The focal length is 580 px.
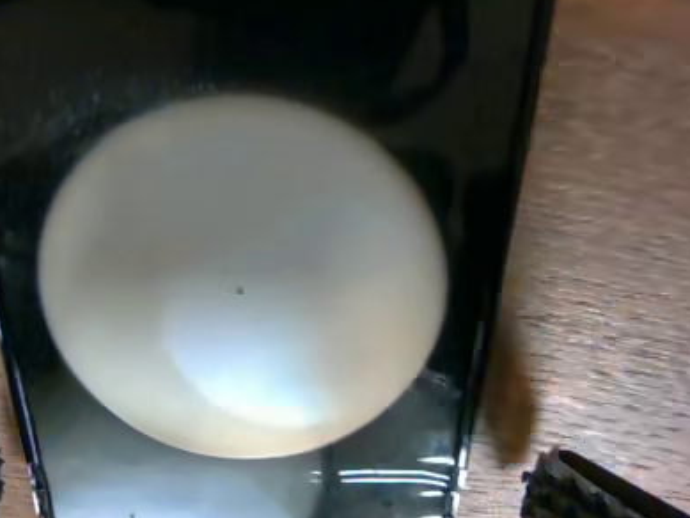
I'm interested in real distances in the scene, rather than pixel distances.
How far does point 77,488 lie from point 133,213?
2.09 inches

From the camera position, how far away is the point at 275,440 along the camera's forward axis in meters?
0.09

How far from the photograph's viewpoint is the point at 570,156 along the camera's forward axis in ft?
0.28

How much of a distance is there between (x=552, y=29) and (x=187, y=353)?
65mm

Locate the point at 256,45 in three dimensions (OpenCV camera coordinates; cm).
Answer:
(-1.1, -2.5, 6.7)

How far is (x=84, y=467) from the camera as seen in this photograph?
0.09 m

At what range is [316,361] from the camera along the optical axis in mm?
82

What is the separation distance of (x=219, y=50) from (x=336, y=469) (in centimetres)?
6.8

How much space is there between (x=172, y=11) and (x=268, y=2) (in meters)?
0.01

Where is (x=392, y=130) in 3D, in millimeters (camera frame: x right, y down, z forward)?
(6, -16, 73)

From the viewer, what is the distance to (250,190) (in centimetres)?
7.2

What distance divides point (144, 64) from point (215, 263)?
26 mm

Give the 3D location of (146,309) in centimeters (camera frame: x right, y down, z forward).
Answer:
(-2.7, 0.7, 7.6)

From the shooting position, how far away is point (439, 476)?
0.329 feet

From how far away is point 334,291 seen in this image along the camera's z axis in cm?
7.9

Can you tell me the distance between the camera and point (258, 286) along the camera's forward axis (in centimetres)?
7.7

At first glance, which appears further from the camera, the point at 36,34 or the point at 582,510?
the point at 582,510

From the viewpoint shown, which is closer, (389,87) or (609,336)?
(389,87)

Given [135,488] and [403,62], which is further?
[135,488]

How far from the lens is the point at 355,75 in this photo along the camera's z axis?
0.07 m

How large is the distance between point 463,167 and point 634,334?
0.141 feet
